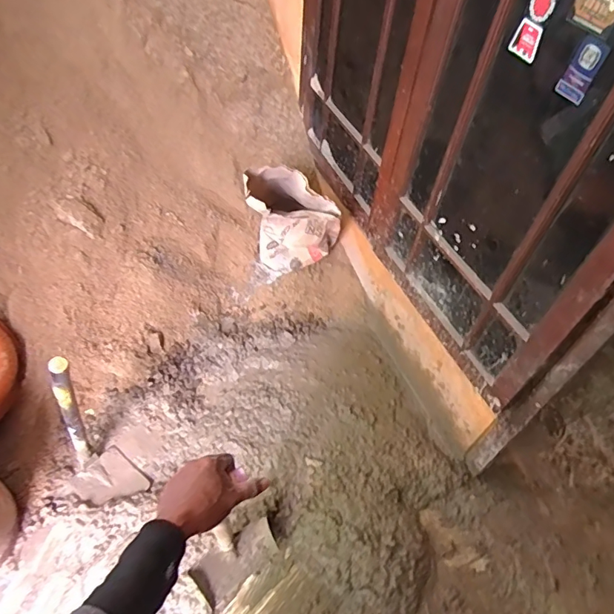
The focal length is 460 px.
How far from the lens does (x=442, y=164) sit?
120.0 centimetres

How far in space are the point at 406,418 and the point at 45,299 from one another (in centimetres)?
129.9

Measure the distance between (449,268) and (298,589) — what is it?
102.2 cm

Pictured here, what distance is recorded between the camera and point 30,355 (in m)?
1.524

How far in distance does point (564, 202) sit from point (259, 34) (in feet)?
4.917

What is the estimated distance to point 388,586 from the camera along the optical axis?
4.341ft

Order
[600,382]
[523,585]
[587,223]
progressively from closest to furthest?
[587,223] → [523,585] → [600,382]

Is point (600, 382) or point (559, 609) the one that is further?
point (600, 382)

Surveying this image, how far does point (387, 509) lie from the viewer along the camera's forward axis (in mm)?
1435

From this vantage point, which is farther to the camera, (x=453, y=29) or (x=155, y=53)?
(x=155, y=53)

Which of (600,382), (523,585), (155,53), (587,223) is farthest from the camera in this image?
(600,382)

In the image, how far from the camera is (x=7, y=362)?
1437 mm

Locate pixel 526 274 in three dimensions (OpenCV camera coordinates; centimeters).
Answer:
(50.8, -7.6, 106.8)

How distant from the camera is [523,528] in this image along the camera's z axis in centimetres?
144.8

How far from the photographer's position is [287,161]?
76.00 inches

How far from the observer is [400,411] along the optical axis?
163.1 cm

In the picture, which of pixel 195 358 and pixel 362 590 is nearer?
pixel 362 590

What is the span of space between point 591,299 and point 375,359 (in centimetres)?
93.0

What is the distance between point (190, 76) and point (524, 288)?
1369 mm

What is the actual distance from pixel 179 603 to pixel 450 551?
0.810 metres

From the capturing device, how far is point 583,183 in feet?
2.891

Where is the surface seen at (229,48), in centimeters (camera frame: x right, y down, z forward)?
(-30.1, -100.5, 179.7)

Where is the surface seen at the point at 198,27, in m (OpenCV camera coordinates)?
(-0.407, -1.049, 1.731)
